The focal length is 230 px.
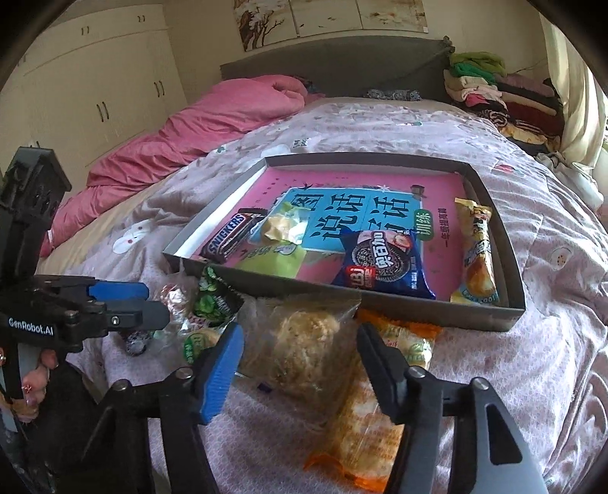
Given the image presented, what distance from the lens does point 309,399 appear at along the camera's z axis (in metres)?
0.119

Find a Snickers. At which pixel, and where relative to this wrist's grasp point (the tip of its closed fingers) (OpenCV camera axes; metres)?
[228,243], offset (-0.070, -0.057, 0.084)

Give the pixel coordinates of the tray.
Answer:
(418, 308)

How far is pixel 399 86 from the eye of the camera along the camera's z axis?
1.295 meters

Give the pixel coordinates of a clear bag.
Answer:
[304,346]

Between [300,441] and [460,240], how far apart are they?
0.654ft

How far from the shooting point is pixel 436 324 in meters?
0.120

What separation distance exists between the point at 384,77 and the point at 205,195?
1880 millimetres

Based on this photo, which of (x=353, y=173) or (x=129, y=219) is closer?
(x=353, y=173)

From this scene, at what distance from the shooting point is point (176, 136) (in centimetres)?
58.0

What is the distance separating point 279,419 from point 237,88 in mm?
886

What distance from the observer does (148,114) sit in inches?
67.14

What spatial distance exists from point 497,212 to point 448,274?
3.19 inches

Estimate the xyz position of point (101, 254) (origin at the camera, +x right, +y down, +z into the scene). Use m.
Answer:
(-0.340, -0.019, 0.289)

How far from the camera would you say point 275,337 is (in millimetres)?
125

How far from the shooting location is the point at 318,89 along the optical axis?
1.563m

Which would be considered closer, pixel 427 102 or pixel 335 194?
pixel 335 194

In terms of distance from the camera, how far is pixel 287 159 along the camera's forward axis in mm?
326

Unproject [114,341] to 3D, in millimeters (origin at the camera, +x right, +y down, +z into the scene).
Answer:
(-176, 71, 159)

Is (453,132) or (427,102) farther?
(427,102)
